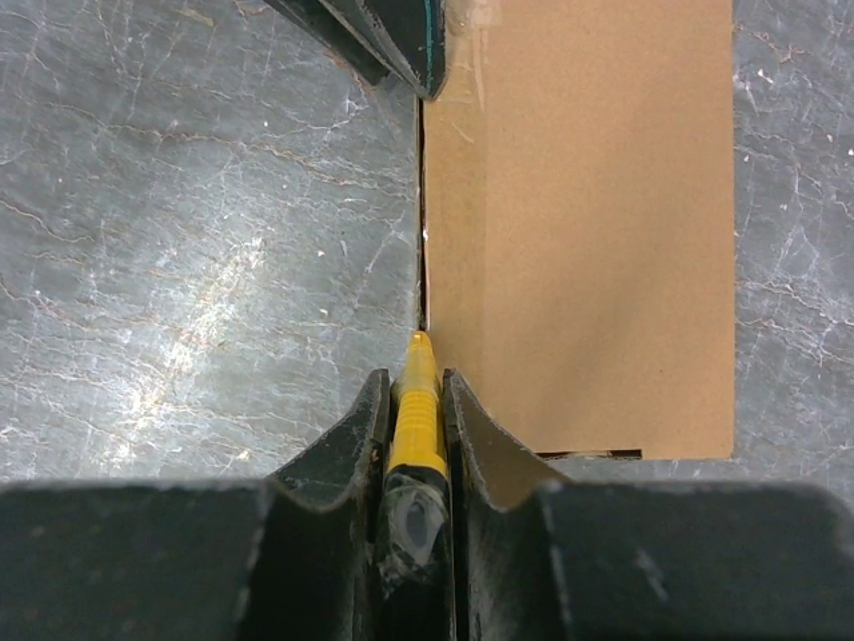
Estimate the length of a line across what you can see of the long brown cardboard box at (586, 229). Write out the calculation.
Physical span ≈ 13.0 cm
Edge pixels: (426, 229), (733, 229)
Span in the image = 733 - 426 = 307 px
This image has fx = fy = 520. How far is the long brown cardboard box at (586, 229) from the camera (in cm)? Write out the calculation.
Depth = focal length · physical span / span in the image = 520 · 13.0 / 307 = 22.0 cm
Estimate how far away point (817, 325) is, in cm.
25.5
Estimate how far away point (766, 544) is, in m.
0.032
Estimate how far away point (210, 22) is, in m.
0.230
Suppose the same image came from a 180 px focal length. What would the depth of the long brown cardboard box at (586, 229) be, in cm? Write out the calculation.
Depth = focal length · physical span / span in the image = 180 · 13.0 / 307 = 7.6 cm
